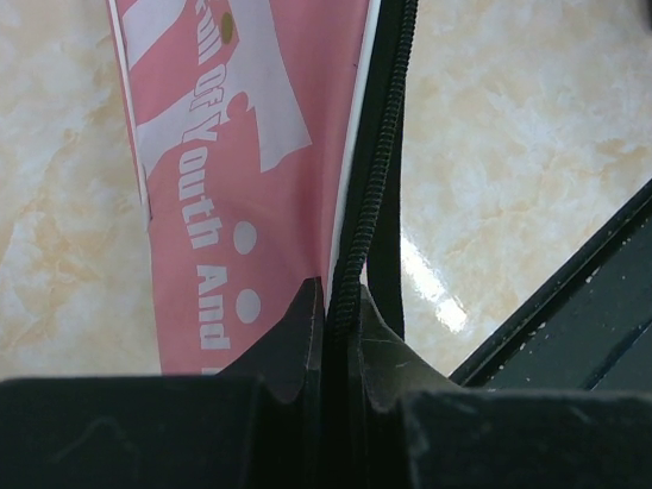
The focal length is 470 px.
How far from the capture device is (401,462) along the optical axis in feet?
0.10

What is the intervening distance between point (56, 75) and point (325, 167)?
0.22 m

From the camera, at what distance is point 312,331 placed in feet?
0.34

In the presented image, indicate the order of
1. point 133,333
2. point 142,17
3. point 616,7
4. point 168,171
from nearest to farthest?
point 168,171 → point 142,17 → point 133,333 → point 616,7

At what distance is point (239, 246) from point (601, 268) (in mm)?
304

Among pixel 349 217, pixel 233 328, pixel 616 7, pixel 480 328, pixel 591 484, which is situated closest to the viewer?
pixel 591 484

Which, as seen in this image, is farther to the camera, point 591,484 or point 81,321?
point 81,321

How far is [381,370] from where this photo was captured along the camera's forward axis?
0.08 metres

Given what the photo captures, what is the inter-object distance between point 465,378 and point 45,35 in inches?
13.53

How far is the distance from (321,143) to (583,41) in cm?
33.8

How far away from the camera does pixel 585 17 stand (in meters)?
0.37

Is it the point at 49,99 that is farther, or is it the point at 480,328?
the point at 480,328

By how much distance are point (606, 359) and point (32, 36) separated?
1.460 feet

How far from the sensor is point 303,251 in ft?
0.47

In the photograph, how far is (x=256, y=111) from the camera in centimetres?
17.3

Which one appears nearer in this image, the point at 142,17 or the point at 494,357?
the point at 142,17

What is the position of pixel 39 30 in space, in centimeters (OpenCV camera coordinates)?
(-16.7, -12.5, 26.8)

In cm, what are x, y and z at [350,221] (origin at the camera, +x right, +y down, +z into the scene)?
(0.6, -0.5, 11.2)

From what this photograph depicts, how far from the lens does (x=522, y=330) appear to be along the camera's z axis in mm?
337

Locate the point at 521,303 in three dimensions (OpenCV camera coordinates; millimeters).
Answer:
(143, 44, 338)

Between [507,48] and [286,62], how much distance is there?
0.26 metres

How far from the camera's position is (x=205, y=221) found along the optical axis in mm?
199

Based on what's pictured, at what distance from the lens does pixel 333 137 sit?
12.3cm
